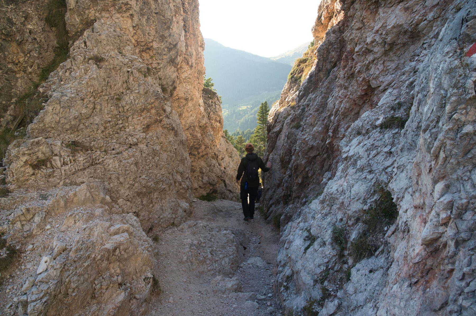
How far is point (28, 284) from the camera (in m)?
5.613
